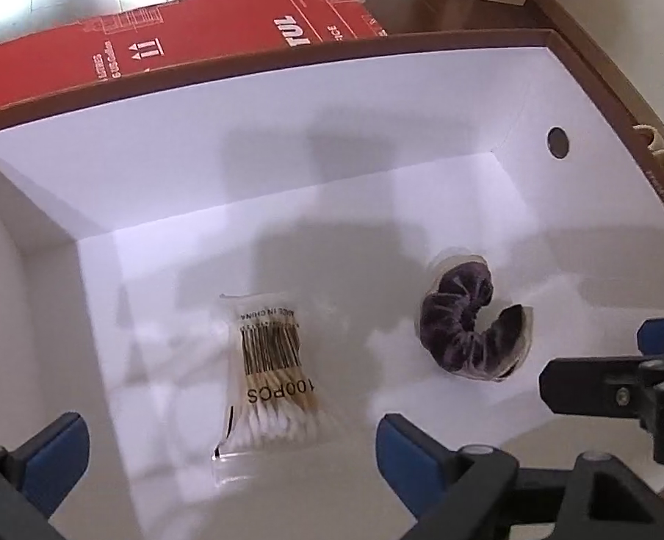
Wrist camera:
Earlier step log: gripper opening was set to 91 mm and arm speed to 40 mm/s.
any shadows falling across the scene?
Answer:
Yes, there are soft shadows across the floor and walls.
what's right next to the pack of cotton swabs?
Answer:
A dark purple velvet piece in a curved shape is to its right.
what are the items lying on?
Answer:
the white inside of an open box
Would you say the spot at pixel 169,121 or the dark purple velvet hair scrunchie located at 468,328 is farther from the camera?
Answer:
the dark purple velvet hair scrunchie located at 468,328
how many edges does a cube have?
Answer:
12 edges
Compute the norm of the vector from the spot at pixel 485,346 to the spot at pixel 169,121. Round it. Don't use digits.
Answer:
eight inches
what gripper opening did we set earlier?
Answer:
The gripper opening was set to 91 mm.
